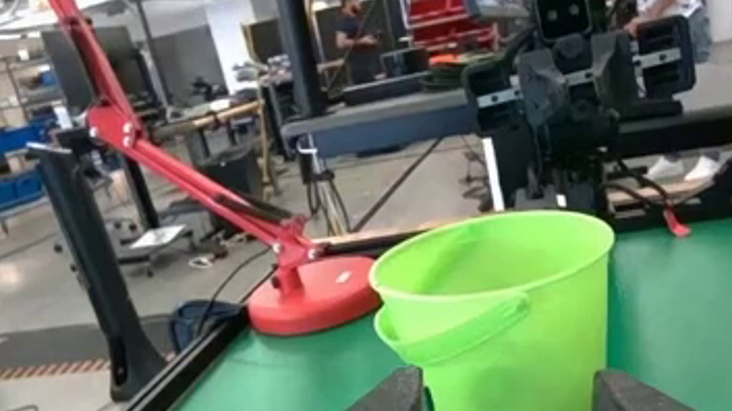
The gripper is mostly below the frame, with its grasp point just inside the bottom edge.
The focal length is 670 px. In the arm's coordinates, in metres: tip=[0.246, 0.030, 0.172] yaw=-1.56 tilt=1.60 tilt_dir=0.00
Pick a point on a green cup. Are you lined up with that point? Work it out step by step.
Green cup: pixel (494, 335)
Where the gripper would land if it went straight down: below the picture
Gap right in the picture: about -0.003 m
Gap up in the picture: about 0.223 m
Picture right, in the arm's axes = (cos(yaw), sin(yaw)) = (cos(-1.56), sin(-1.56)) = (0.011, -1.000)
Picture up, in the arm's axes = (-sin(yaw), cos(yaw)) = (1.000, 0.011)
Move = gap right * picture right + gap up * picture up = -0.003 * (0.011, -1.000) + 0.223 * (1.000, 0.011) = (0.223, 0.005) m
Target = tip + move = (0.246, 0.030) + (0.223, 0.005) = (0.469, 0.035) m
Length of the move = sqrt(0.223^2 + 0.005^2) = 0.223 m
Lined up (within 0.02 m)? 0.223 >= 0.02, so no
